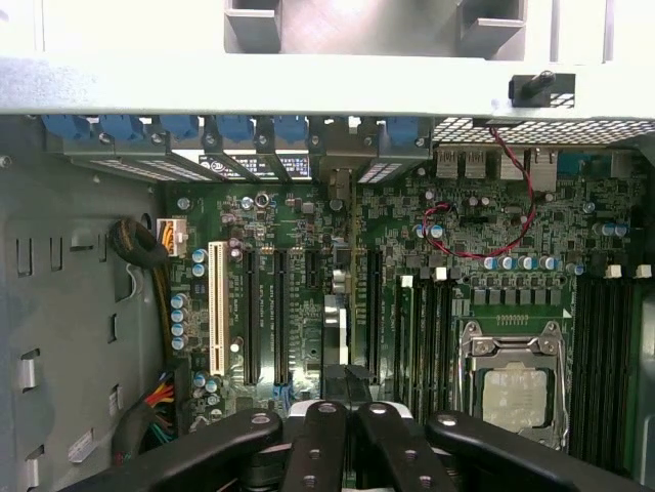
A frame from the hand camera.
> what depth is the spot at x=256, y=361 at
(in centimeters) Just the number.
26.8
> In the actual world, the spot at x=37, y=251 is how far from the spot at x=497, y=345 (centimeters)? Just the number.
26.2
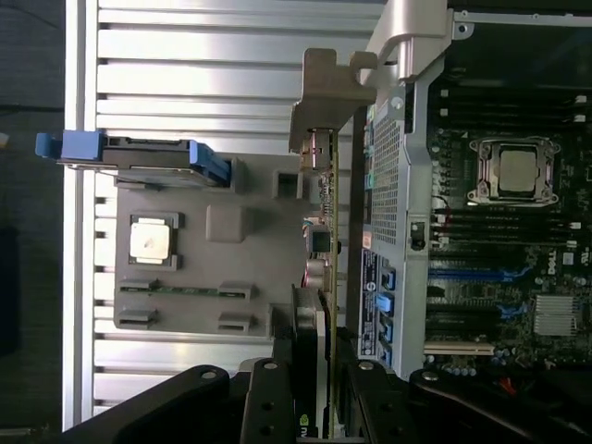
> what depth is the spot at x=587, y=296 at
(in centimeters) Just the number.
40.5
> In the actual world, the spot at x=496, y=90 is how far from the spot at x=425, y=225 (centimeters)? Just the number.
24.3
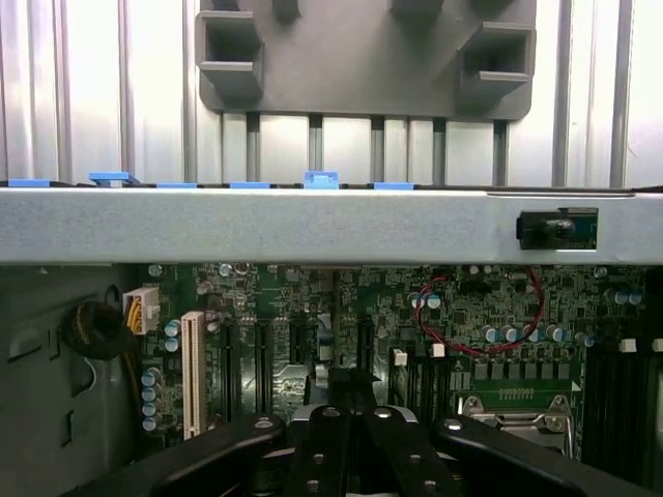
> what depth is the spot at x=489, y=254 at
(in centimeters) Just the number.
9.5
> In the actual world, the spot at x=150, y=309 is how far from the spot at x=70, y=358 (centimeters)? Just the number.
4.5
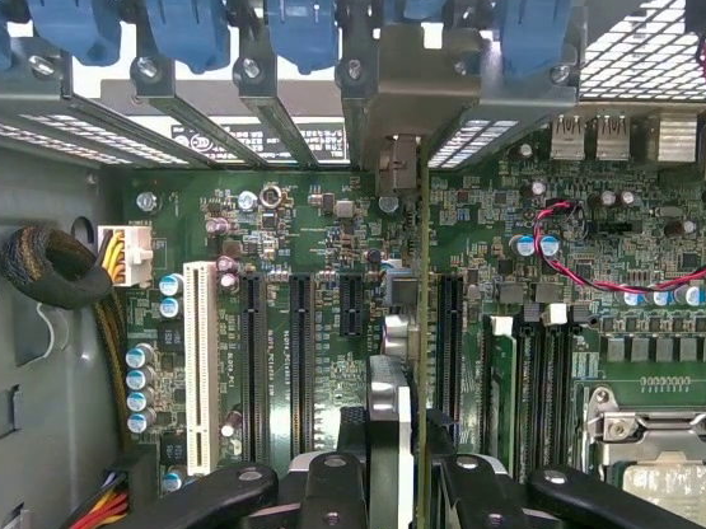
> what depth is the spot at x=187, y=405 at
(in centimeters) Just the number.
20.2
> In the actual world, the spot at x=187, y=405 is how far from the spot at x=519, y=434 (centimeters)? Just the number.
13.9
